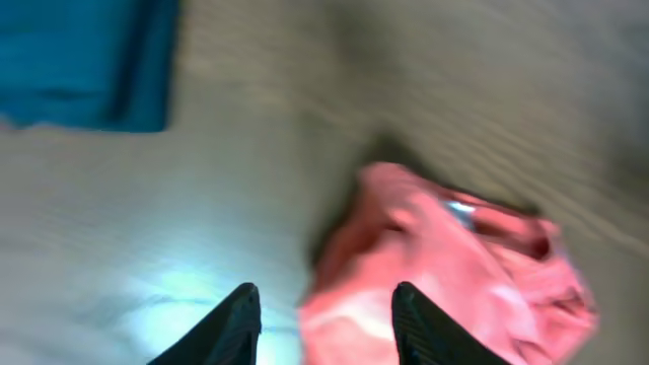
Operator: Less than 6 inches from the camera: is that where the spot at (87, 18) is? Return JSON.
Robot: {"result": false}
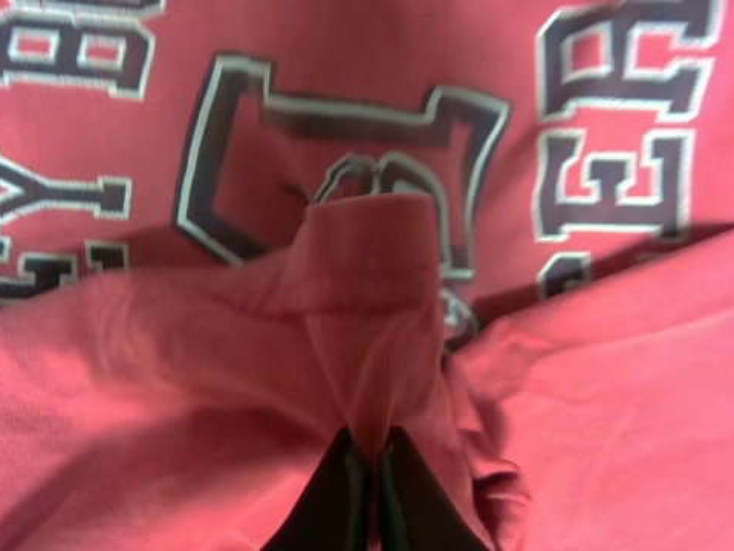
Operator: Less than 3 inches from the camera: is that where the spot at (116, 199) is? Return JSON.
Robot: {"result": false}
